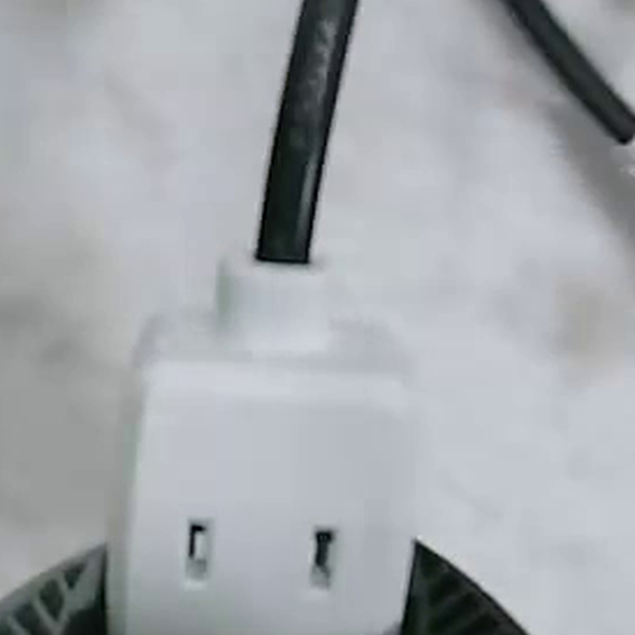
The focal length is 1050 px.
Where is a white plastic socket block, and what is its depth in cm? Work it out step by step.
Location: (258, 550)
Edge pixels: (114, 514), (412, 535)
Span in the image = √((412 - 114)² + (535 - 514)²) = 299 px
True span ≈ 2.8 cm
Distance = focal length · true span / span in the image = 1050 · 2.8 / 299 = 9.8 cm
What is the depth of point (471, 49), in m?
0.14
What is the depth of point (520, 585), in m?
0.17
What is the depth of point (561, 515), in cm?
16.4
